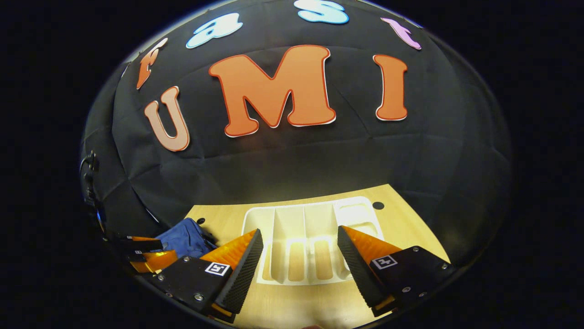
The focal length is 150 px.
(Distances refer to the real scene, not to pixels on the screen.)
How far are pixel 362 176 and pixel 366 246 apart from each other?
54.6 centimetres

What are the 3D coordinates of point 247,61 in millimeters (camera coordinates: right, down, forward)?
(-130, -348, 292)

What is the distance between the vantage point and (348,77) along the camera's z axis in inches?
12.95

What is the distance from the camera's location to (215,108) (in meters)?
0.38

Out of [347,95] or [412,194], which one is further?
[412,194]

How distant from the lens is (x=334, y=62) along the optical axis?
0.987 ft

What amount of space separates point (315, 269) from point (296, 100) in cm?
55.0

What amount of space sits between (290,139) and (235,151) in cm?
19.9

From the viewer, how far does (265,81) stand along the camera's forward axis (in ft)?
1.11

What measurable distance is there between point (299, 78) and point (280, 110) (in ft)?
0.41

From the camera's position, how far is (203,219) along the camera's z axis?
0.57 m

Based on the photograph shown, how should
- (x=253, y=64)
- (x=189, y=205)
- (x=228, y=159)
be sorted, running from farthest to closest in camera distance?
(x=189, y=205), (x=228, y=159), (x=253, y=64)

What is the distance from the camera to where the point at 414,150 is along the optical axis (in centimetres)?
47.9

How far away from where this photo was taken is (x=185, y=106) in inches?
14.16

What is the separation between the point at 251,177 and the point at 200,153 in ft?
0.77

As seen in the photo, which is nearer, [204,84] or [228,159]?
[204,84]

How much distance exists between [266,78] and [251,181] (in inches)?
16.80

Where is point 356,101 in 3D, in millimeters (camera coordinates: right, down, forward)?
(195, -234, 378)

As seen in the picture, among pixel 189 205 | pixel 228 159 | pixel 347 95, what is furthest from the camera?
pixel 189 205

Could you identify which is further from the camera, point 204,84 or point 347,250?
point 204,84

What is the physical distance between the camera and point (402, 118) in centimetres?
39.5

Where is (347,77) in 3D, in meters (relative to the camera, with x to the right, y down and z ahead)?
(0.159, -0.302, 0.330)

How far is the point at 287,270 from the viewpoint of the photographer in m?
0.33
